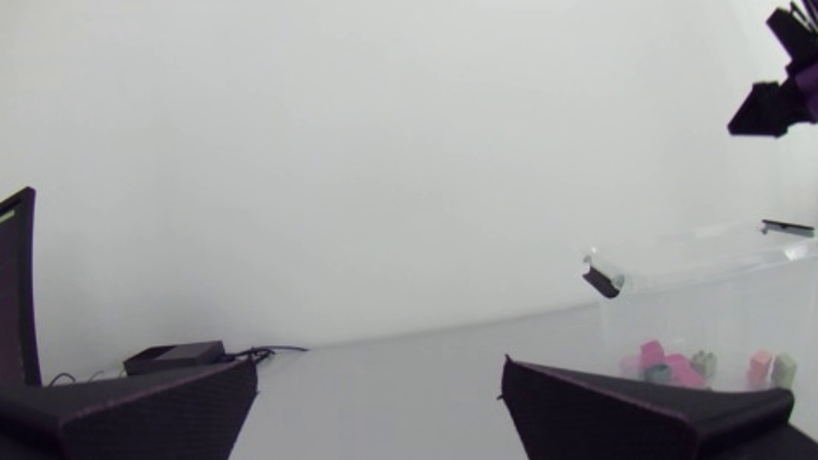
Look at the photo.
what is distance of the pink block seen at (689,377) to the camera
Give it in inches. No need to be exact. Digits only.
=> 11
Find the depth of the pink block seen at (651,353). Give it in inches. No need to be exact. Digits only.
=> 11
